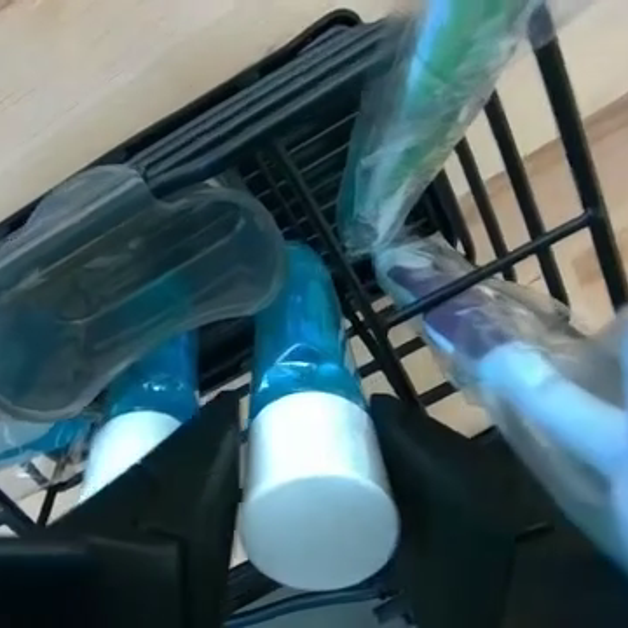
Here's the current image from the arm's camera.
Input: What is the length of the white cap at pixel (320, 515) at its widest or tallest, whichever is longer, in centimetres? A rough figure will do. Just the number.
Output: 3
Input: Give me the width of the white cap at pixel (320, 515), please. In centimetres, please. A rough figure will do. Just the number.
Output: 2
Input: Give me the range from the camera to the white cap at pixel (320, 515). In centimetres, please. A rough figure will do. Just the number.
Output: 8
